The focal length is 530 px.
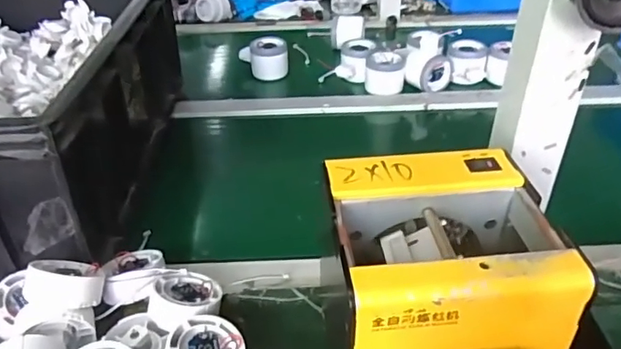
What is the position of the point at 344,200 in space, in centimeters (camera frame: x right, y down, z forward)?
(2.1, 1.6, 32.1)

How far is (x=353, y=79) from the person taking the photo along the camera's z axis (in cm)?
80.5

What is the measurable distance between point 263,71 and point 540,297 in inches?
25.13

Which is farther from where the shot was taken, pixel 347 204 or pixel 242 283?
pixel 242 283

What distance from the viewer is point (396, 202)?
32.8 cm

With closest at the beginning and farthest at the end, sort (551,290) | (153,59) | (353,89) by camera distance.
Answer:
(551,290), (153,59), (353,89)

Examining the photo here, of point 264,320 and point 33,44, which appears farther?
point 33,44

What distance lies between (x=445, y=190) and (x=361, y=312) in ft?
0.356

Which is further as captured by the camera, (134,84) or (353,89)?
(353,89)

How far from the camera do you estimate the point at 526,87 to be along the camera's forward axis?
0.358m

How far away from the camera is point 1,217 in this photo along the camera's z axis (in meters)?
0.408

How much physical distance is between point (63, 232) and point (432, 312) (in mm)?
306

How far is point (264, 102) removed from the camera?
0.761 meters

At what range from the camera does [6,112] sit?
568 mm

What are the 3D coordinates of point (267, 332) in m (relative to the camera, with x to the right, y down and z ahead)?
(-0.035, 0.128, 0.425)

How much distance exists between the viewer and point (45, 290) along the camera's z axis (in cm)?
38.5

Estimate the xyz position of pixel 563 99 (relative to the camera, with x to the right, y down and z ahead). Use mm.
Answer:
(173, -51, 360)

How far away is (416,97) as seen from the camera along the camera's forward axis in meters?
0.760

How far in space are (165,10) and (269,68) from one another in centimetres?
18.4

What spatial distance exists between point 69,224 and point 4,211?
49 millimetres

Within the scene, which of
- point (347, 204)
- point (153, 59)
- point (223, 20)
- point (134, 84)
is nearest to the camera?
point (347, 204)

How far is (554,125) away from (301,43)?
0.676 metres

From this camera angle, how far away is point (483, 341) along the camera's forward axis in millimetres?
277
